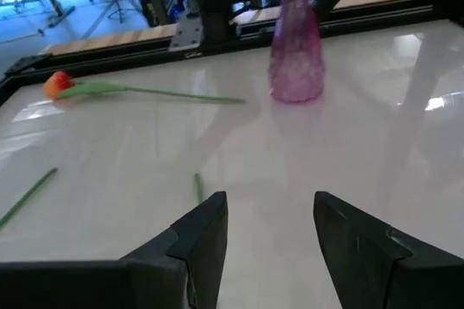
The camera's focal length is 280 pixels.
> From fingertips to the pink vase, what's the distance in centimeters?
Roughly 23.5 centimeters.
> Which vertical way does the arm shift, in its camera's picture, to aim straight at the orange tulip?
Move up in the image.
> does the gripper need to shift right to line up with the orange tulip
Nope
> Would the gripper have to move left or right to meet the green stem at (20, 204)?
Left, as far as I can tell.
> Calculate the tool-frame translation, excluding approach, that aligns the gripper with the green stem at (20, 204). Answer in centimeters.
You'd move 23.8 centimeters to the left and 8.5 centimeters down.
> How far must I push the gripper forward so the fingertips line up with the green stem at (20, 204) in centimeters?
Still 14.8 centimeters.
